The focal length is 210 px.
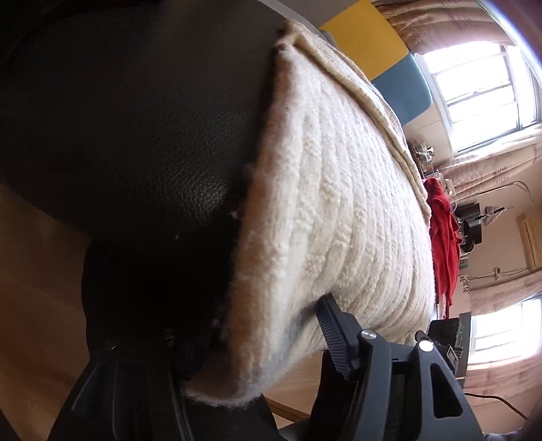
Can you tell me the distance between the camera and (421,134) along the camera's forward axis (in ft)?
3.828

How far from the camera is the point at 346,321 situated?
95 mm

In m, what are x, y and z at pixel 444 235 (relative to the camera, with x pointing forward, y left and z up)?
(0.440, -0.517, 0.001)

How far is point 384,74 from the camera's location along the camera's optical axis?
0.694m

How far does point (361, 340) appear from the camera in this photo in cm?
7.9

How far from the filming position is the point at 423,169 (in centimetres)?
122.9

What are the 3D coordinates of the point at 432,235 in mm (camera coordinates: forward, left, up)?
(437, -453, 0)

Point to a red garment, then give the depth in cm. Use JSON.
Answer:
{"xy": [444, 244], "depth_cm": 43.4}

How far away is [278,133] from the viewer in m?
0.098

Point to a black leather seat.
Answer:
(136,119)

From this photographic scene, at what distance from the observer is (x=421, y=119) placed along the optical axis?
1058mm

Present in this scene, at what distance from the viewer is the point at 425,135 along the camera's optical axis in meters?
1.160

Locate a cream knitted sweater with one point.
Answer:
(332, 204)

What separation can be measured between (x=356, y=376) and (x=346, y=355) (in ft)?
0.037
